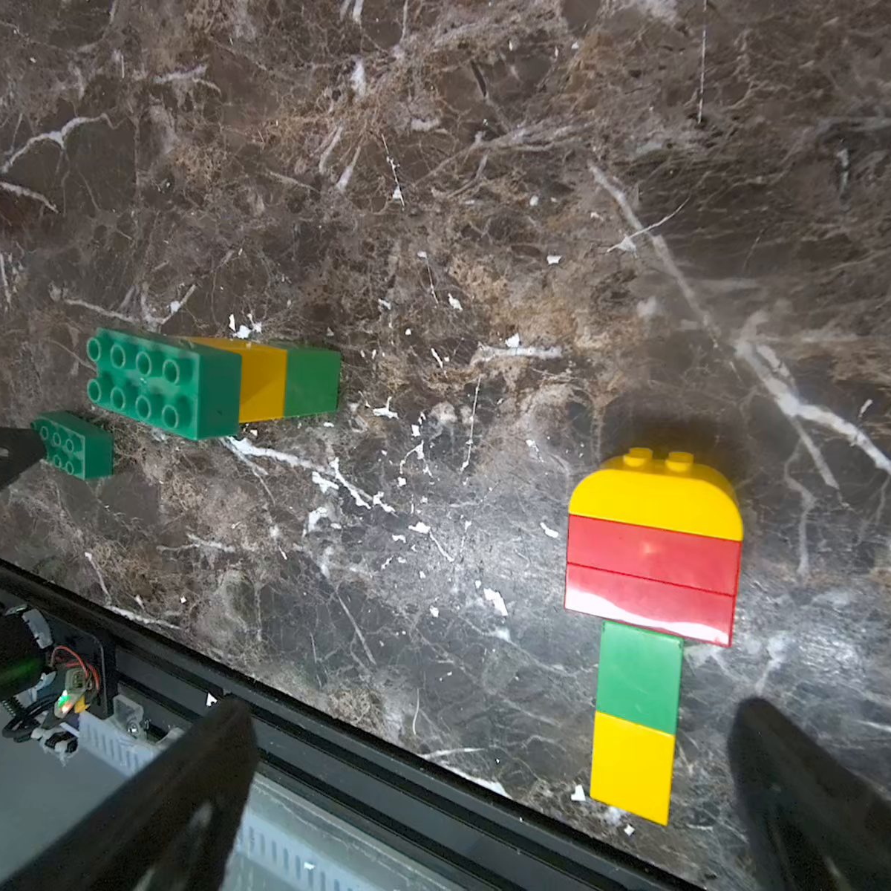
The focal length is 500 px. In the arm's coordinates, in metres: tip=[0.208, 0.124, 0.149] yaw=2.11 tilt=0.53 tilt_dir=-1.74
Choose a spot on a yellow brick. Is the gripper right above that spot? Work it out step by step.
Yellow brick: at (630, 781)
Spot straight below the gripper: (612, 547)
Offset right in the image ≈ 0.010 m
Offset up in the image ≈ -0.092 m
Image right, in the arm's axes = (cos(yaw), sin(yaw)) = (cos(2.11), sin(2.11)) = (-0.513, 0.858)
Image up, in the arm's axes = (-sin(yaw), cos(yaw)) = (-0.858, -0.513)
Move = offset right · image right + offset up · image up = 0.010 · (-0.513, 0.858) + (-0.092) · (-0.858, -0.513) = (0.074, 0.056) m
New position = tip + move = (0.208, 0.124) + (0.074, 0.056) = (0.282, 0.180) m
Distance to move = √(0.074² + 0.056²) = 0.093 m
Lined up (within 0.02 m)? 0.093 ≥ 0.02, so no
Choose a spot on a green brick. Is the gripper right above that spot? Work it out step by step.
Green brick: at (170, 382)
Spot straight below the gripper: (612, 547)
Offset right in the image ≈ -0.156 m
Offset up in the image ≈ 0.058 m
Image right, in the arm's axes = (cos(yaw), sin(yaw)) = (cos(2.11), sin(2.11)) = (-0.513, 0.858)
Image up, in the arm's axes = (-sin(yaw), cos(yaw)) = (-0.858, -0.513)
Move = offset right · image right + offset up · image up = -0.156 · (-0.513, 0.858) + 0.058 · (-0.858, -0.513) = (0.030, -0.164) m
New position = tip + move = (0.208, 0.124) + (0.030, -0.164) = (0.238, -0.040) m
Distance to move = √(0.030² + (-0.164)²) = 0.167 m
Lined up (within 0.02 m)? 0.167 ≥ 0.02, so no
